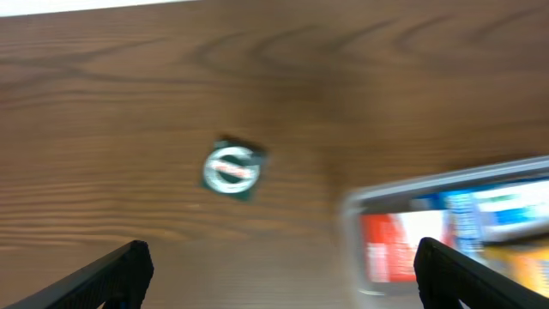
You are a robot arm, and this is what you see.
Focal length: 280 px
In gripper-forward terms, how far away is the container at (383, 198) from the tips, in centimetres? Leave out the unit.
21.5
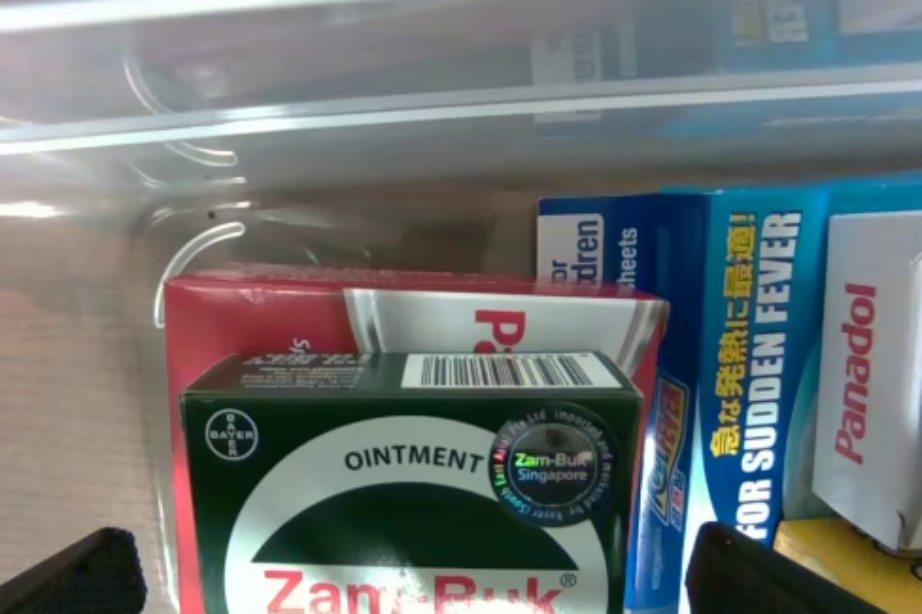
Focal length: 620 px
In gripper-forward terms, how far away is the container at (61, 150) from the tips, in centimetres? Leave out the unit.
7.3
